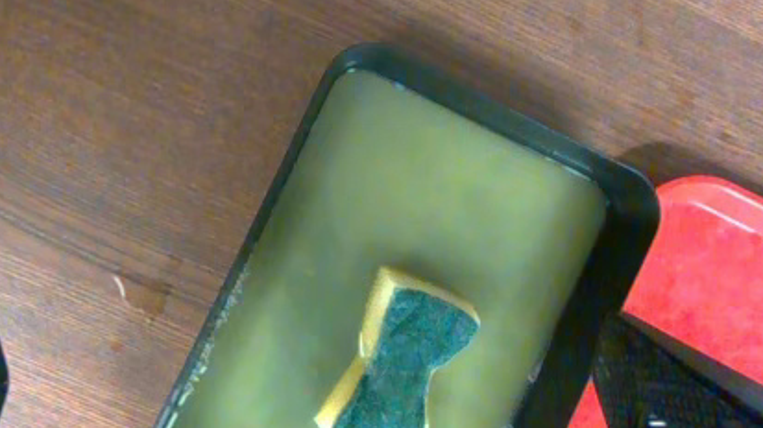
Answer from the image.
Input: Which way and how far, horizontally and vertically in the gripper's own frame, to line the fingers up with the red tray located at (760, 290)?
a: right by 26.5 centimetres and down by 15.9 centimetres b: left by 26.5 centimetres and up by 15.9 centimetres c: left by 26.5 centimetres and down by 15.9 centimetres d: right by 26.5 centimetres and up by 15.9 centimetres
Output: a
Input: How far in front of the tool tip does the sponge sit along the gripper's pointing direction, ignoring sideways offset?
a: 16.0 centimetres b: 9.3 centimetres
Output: a
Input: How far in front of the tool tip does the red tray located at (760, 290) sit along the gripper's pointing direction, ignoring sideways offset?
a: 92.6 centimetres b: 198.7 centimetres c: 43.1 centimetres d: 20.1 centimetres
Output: d
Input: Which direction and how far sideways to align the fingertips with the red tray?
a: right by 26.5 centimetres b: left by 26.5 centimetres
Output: a
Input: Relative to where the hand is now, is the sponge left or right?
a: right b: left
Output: a
